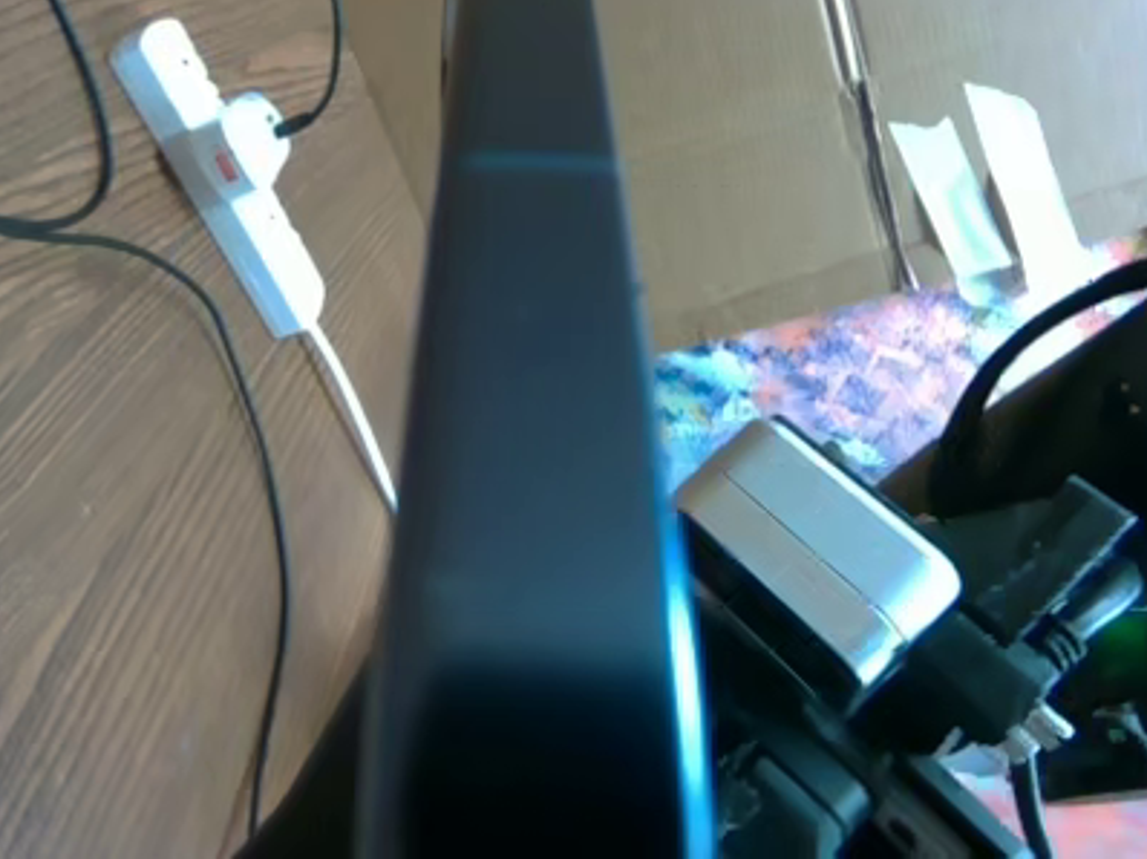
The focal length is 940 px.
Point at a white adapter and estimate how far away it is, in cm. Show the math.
Position in the image: (226, 151)
Edge pixels: (155, 24), (321, 301)
Apparent size = √((321 - 155)² + (301 - 24)²) = 323 px
Real size ≈ 20.1 cm
Depth = focal length × real size / apparent size = 940 × 20.1 / 323 = 58.5 cm
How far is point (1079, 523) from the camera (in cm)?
14.7
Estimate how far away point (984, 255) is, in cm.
89.9
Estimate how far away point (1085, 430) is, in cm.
19.5
